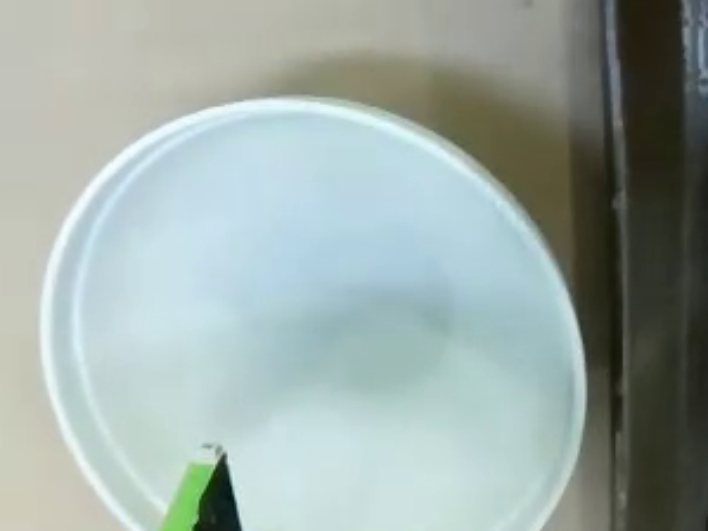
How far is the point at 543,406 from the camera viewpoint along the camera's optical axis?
173mm

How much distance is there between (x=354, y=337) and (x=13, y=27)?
121 mm

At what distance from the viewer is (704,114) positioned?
17.5cm

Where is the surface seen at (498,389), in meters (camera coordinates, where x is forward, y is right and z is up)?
(0.209, 0.035, -0.031)

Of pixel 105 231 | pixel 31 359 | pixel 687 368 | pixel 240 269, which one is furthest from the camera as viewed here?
pixel 31 359

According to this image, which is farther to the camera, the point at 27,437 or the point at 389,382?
the point at 27,437

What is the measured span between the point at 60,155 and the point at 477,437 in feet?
0.43

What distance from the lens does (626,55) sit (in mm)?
175

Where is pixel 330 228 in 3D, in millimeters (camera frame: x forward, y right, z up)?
(206, -6, 9)

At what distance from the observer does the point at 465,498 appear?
0.617 feet

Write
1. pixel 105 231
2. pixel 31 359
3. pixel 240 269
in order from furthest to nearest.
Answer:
pixel 31 359
pixel 240 269
pixel 105 231

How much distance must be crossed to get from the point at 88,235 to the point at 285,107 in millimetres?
50

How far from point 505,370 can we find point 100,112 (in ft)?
0.40

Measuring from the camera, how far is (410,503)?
0.22 m

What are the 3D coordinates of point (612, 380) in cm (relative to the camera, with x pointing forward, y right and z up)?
(20.1, 6.2, -2.8)

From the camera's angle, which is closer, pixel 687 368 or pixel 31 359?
pixel 687 368

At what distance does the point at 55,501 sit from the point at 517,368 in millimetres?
153

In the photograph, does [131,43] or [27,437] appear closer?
[131,43]

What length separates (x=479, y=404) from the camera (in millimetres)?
211

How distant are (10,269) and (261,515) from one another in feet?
0.33

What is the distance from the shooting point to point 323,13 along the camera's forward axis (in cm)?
19.1

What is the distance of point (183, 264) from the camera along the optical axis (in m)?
0.21

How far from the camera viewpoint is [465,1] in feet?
0.60
